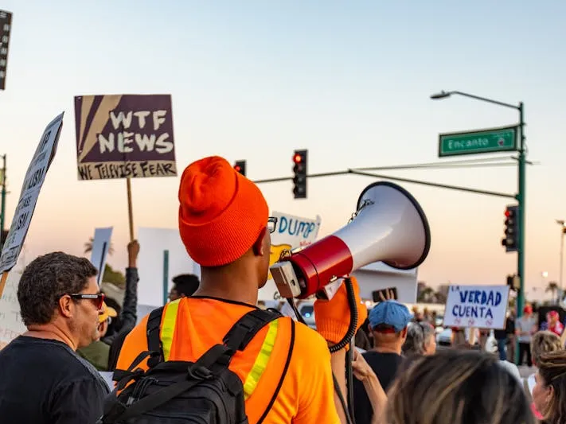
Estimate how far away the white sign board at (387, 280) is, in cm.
395.9
